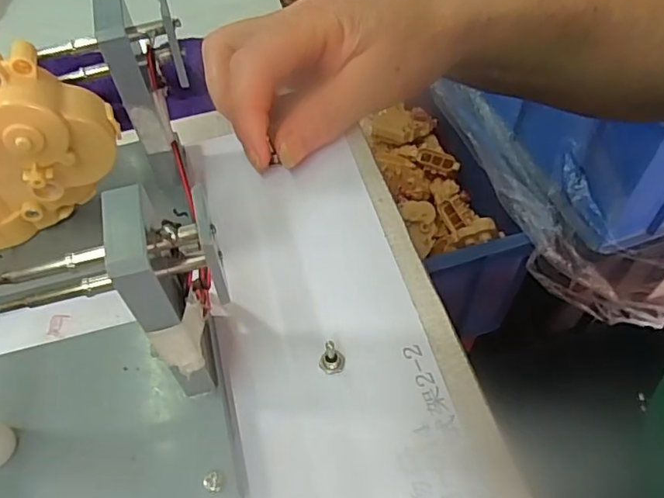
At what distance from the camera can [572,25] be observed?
0.31m

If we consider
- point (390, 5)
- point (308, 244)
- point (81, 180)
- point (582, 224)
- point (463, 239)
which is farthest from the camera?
point (463, 239)

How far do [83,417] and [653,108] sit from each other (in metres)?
0.37

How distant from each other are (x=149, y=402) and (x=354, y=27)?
181 millimetres

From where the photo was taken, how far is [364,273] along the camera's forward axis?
21.8cm

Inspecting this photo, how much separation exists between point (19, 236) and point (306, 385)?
0.434 feet

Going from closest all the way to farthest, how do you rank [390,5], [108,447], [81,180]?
[108,447]
[81,180]
[390,5]

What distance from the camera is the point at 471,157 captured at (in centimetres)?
79.6

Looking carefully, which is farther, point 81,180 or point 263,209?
point 263,209

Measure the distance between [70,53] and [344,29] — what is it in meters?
0.12

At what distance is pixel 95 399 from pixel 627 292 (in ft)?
2.11

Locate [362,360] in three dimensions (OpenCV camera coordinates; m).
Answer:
(0.010, 0.039, 0.199)

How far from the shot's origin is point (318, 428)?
183 mm

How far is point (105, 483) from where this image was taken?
0.545 feet

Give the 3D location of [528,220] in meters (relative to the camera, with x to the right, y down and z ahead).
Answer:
(0.229, -0.033, 0.675)

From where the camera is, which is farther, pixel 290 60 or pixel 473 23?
pixel 473 23

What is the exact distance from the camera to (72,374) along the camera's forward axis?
18.7cm

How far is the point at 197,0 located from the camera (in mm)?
466

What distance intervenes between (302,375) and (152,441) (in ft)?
0.18

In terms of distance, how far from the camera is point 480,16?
11.26 inches

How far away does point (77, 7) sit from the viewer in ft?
1.58

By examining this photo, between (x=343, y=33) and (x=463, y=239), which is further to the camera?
(x=463, y=239)

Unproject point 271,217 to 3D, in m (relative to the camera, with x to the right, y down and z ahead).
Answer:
(-0.026, -0.013, 0.240)
